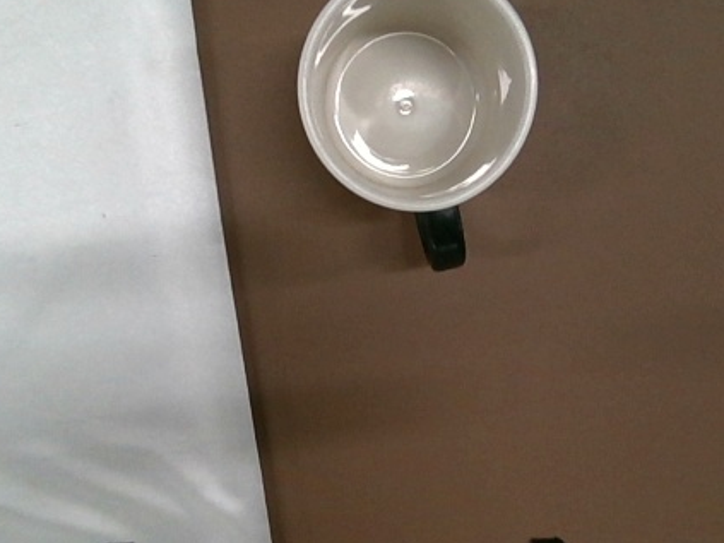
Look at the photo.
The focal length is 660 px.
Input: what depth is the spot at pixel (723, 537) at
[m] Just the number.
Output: 0.389
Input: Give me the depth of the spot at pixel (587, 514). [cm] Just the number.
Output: 38.7
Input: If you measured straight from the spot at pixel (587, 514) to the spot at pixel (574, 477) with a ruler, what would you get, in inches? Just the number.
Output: 1.1
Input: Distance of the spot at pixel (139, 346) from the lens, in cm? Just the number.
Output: 37.3
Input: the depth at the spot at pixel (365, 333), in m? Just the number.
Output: 0.371
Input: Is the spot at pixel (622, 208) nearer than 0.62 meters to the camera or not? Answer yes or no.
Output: Yes
